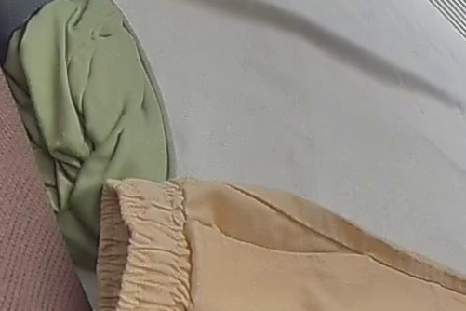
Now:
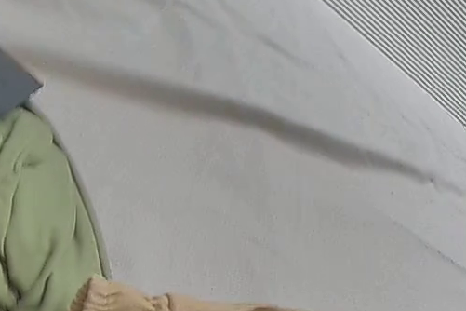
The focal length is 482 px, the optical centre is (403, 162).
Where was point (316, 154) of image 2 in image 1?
[352, 68]
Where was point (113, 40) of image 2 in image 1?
out of view
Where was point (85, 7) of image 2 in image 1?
out of view
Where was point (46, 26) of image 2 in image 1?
out of view
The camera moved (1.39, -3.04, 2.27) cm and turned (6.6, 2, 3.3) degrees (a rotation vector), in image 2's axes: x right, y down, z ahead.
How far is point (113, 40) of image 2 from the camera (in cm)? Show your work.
In image 1: out of view, so can't triangulate
Depth ≈ 34.5 cm
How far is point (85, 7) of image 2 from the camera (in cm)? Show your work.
In image 1: out of view, so can't triangulate
Depth ≈ 34.0 cm
